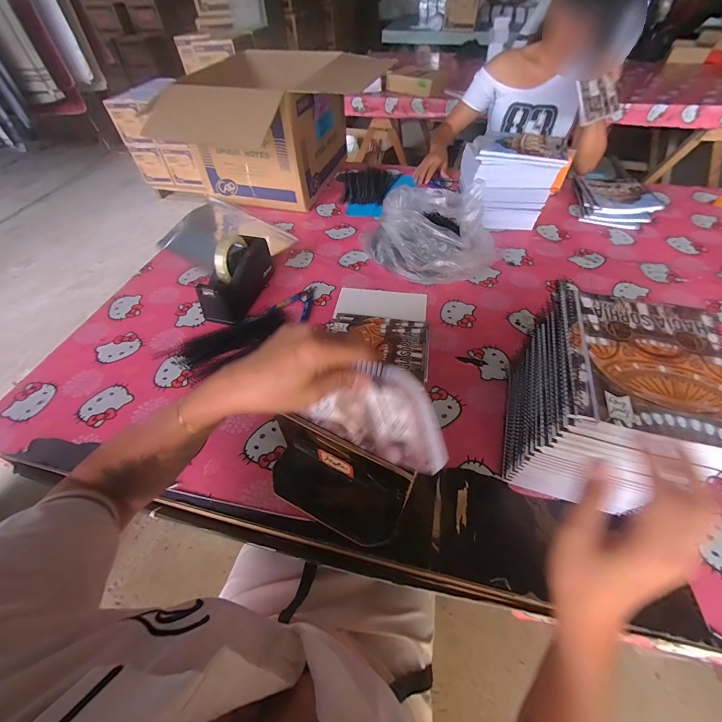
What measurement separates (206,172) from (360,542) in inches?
44.59

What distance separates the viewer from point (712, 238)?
889mm

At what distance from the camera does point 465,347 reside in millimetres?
657

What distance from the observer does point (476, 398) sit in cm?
58.4

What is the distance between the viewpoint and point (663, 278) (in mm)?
785

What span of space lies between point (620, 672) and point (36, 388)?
171.5 centimetres

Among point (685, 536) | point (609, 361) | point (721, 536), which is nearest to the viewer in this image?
point (685, 536)

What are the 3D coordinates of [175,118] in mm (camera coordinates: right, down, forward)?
(-474, -618, 849)

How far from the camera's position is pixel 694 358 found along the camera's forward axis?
35.5 centimetres

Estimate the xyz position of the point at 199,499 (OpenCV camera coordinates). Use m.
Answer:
(-0.236, 0.203, 0.488)

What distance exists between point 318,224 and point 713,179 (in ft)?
7.811

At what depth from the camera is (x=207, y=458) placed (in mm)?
528

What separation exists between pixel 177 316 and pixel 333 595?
63.5 centimetres

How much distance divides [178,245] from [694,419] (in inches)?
47.01

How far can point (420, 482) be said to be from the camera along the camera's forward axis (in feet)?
1.614

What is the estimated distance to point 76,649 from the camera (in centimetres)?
19.7

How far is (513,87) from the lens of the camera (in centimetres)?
118.0

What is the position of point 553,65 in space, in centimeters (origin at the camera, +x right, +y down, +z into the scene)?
(65.1, -99.8, 112.6)

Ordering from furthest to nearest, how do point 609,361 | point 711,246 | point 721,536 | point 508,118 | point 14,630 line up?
point 508,118
point 711,246
point 721,536
point 609,361
point 14,630

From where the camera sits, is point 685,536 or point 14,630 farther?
point 685,536

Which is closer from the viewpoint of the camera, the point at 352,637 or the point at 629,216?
the point at 352,637

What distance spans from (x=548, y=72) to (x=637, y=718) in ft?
6.709

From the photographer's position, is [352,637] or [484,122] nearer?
[352,637]
